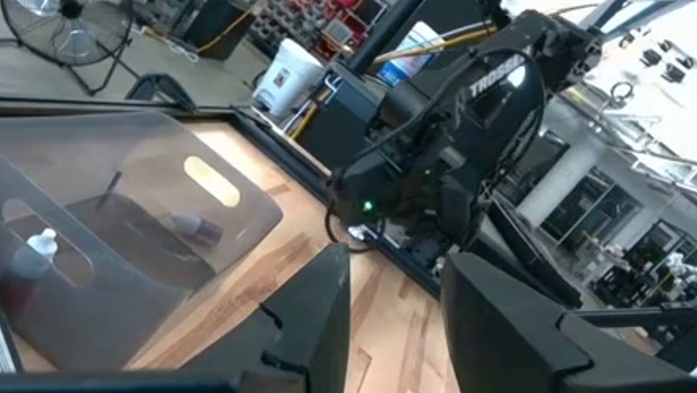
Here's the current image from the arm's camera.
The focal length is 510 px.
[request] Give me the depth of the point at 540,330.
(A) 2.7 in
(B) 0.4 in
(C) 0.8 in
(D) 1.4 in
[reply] A
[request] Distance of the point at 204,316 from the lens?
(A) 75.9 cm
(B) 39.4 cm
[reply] B
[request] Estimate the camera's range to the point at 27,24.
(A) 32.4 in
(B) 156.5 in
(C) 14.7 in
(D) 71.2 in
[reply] D
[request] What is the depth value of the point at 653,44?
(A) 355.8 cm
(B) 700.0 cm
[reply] A
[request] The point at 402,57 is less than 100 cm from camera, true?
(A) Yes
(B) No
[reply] B
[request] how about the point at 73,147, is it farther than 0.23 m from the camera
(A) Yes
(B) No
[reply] A
